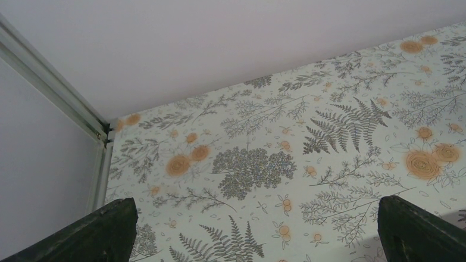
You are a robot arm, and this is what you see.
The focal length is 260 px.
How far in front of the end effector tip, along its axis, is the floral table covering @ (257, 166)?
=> 257 mm
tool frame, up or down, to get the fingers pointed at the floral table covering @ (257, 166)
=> down
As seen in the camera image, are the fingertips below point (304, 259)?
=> no
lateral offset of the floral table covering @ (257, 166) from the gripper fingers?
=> 6 mm to the right
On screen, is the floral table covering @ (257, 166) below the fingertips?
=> no
